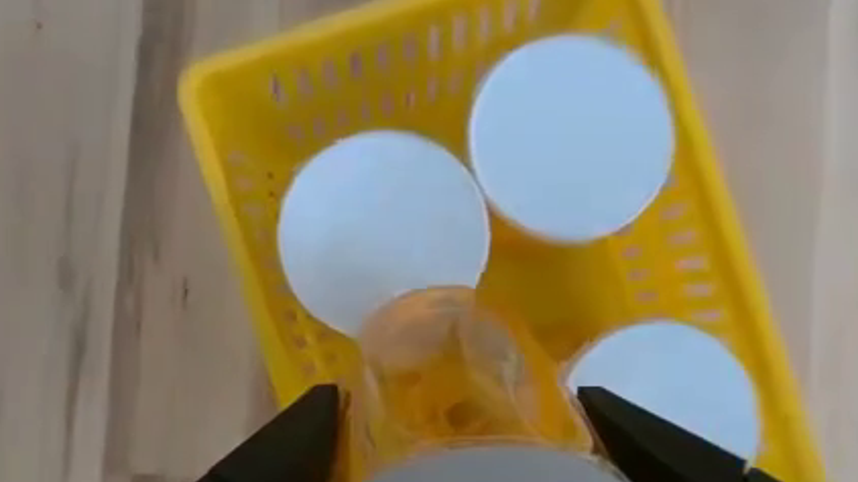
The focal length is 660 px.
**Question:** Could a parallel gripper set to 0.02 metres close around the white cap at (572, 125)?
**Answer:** No

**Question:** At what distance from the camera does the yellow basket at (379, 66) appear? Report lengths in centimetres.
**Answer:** 16.3 centimetres

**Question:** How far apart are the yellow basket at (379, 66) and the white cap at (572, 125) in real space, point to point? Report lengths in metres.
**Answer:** 0.052 metres

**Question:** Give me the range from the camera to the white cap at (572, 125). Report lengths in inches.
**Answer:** 5.5 inches

